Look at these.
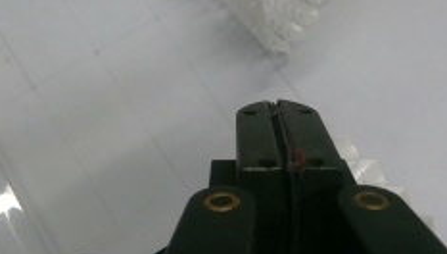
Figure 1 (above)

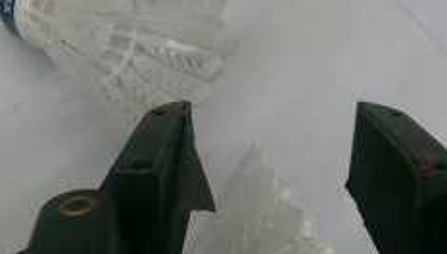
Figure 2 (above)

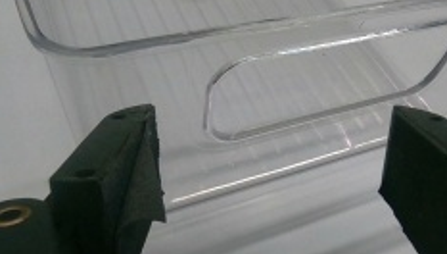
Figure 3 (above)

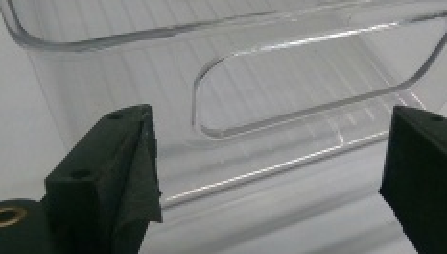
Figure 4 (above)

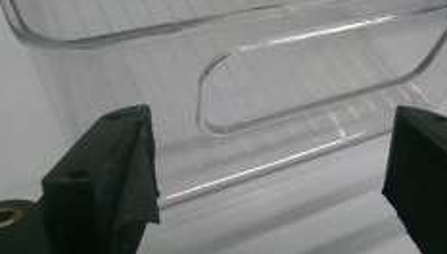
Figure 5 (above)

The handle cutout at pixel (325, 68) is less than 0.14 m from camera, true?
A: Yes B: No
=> B
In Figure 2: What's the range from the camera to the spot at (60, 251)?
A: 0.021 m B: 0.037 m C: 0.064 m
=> C
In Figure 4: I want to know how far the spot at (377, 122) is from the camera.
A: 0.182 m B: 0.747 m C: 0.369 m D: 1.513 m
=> A
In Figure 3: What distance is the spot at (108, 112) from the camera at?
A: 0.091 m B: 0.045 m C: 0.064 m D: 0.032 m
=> A
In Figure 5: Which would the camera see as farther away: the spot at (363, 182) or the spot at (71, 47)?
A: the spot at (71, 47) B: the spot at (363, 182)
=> B
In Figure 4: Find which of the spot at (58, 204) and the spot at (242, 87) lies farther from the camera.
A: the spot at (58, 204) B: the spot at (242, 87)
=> B
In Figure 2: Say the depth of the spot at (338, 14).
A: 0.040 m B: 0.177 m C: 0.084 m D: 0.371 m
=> B
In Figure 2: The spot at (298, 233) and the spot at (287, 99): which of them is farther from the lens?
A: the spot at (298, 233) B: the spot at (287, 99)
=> B
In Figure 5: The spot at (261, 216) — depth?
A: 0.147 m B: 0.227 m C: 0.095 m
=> A
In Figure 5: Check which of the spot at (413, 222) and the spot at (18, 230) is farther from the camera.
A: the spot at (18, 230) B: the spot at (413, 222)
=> B
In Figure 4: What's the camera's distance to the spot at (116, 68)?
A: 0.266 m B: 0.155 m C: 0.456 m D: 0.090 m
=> D
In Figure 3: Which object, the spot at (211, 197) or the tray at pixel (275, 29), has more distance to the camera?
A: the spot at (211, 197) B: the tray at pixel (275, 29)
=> A
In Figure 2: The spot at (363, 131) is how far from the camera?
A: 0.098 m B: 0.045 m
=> A
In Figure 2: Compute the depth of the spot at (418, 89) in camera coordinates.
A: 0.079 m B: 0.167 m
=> B
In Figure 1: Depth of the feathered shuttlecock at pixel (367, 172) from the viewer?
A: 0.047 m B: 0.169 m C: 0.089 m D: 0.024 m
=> B
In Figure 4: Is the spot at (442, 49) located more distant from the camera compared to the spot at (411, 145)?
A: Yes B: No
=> A
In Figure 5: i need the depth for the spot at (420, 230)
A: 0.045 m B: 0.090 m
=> B
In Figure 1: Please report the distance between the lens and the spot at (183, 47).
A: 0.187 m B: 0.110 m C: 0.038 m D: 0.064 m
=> A
